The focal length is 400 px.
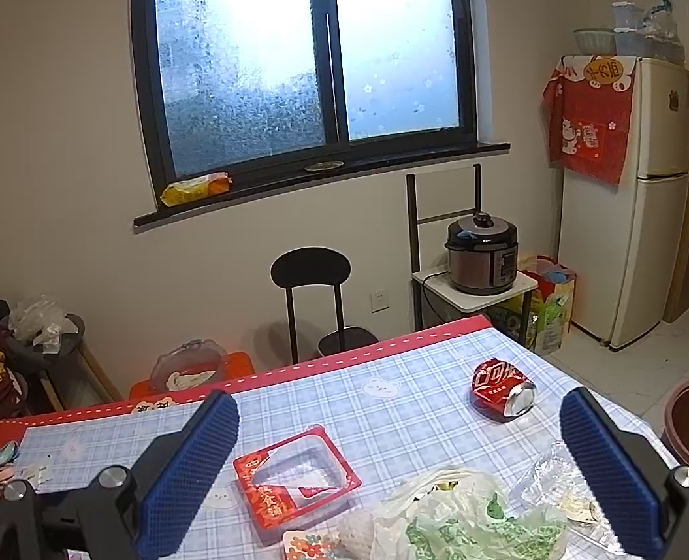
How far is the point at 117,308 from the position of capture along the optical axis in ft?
4.366

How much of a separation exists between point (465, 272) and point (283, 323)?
2.439 ft

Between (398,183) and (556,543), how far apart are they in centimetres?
148.2

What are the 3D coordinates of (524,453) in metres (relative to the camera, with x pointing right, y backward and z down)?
(0.251, -0.496, 0.251)

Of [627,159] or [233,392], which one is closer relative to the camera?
[233,392]

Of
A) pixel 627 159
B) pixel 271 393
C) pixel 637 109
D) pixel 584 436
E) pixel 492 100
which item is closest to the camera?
pixel 584 436

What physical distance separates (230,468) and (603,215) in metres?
1.738

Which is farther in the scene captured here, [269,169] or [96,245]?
[269,169]

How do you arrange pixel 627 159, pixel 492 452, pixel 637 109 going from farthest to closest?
pixel 627 159
pixel 637 109
pixel 492 452

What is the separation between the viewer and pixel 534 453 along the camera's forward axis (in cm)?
49.1

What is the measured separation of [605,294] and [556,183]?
25.95 inches

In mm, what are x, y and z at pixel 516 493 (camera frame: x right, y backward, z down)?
(218, -441, 283)

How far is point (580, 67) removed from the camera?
1369 millimetres

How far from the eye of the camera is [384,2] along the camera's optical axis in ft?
4.587

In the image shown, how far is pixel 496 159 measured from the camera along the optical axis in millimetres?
1709

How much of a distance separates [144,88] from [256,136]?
48.1cm

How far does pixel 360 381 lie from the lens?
2.320 ft

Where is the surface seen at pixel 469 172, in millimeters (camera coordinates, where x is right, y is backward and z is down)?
(542, -1678, -480)

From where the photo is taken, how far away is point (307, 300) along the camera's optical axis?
1.633 metres

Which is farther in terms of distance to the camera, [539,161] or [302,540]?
[539,161]

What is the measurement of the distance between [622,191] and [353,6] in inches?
53.82

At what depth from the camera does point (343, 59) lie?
1443 millimetres

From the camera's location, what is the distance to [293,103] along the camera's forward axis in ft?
4.756
